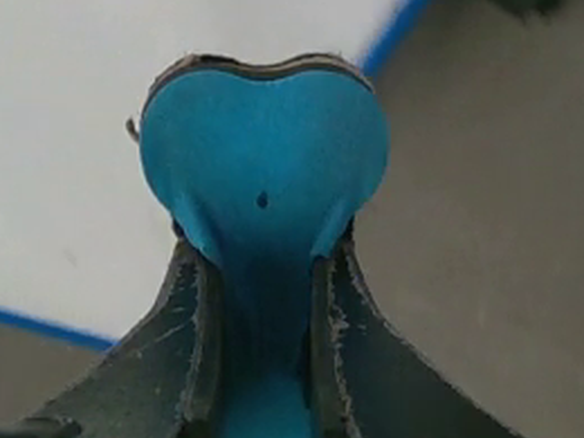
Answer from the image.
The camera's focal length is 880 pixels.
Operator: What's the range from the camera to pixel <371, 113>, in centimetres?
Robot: 13.1 centimetres.
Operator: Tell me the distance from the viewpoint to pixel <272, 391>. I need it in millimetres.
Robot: 131 millimetres.
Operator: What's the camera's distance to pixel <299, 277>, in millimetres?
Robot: 132 millimetres.
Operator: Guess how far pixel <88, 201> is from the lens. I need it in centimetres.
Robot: 29.3 centimetres.
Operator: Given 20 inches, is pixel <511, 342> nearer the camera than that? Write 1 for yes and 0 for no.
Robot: 1
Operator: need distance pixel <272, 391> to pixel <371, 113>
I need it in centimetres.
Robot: 4.3 centimetres.
